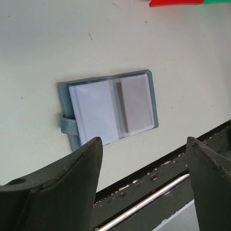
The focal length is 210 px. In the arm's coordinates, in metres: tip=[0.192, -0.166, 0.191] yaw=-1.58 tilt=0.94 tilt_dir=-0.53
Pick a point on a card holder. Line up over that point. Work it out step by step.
Card holder: at (110, 108)
Where the gripper would land: (76, 118)
Gap right in the image ≈ 0.052 m
Gap up in the image ≈ 0.012 m
Image right, in the arm's axes = (cos(yaw), sin(yaw)) = (cos(-1.58), sin(-1.58)) = (-0.009, -1.000)
Image up, in the arm's axes = (-sin(yaw), cos(yaw)) = (1.000, -0.009)
Move = gap right * image right + gap up * image up = 0.052 * (-0.009, -1.000) + 0.012 * (1.000, -0.009) = (0.012, -0.052) m
Goal = tip + move = (0.192, -0.166) + (0.012, -0.052) = (0.204, -0.218) m
Length of the move = sqrt(0.012^2 + (-0.052)^2) = 0.053 m
Lined up before moving (within 0.02 m)? 0.053 >= 0.02, so no
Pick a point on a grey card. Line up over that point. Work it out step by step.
Grey card: at (136, 102)
Where the gripper would land: (76, 118)
Gap right in the image ≈ 0.099 m
Gap up in the image ≈ 0.021 m
Image right, in the arm's axes = (cos(yaw), sin(yaw)) = (cos(-1.58), sin(-1.58)) = (-0.009, -1.000)
Image up, in the arm's axes = (-sin(yaw), cos(yaw)) = (1.000, -0.009)
Move = gap right * image right + gap up * image up = 0.099 * (-0.009, -1.000) + 0.021 * (1.000, -0.009) = (0.020, -0.099) m
Goal = tip + move = (0.192, -0.166) + (0.020, -0.099) = (0.212, -0.265) m
Length of the move = sqrt(0.020^2 + (-0.099)^2) = 0.101 m
Lined up before moving (within 0.02 m)? 0.101 >= 0.02, so no
